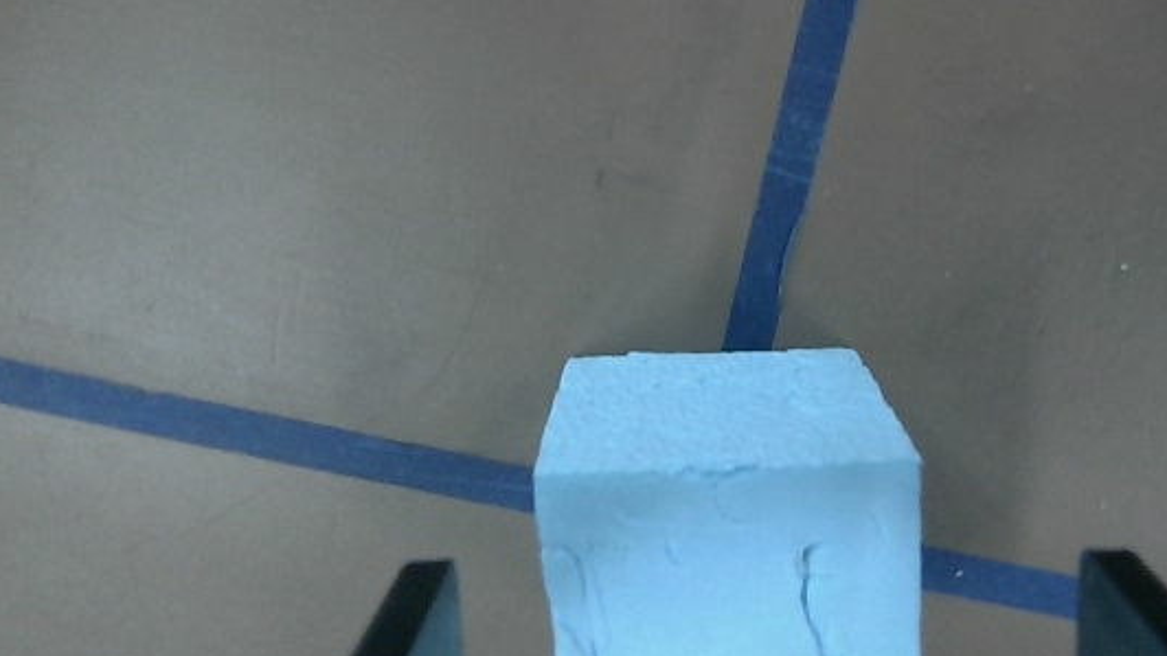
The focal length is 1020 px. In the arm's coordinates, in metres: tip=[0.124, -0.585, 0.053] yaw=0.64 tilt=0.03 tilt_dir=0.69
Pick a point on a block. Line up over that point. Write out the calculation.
Block: at (729, 496)
Spot straight below the gripper: (761, 578)
Gap right in the picture ~ -0.005 m
Gap up in the picture ~ 0.016 m
Picture right, in the arm's axes = (cos(yaw), sin(yaw)) = (cos(0.64), sin(0.64)) = (0.802, 0.597)
Picture up, in the arm's axes = (-sin(yaw), cos(yaw)) = (-0.597, 0.802)
Move = gap right * picture right + gap up * picture up = -0.005 * (0.802, 0.597) + 0.016 * (-0.597, 0.802) = (-0.014, 0.010) m
New position = tip + move = (0.124, -0.585) + (-0.014, 0.010) = (0.110, -0.575) m
Distance to move = sqrt((-0.014)**2 + 0.010**2) = 0.017 m
Already lined up (within 0.02 m)? 0.017 < 0.02, so yes
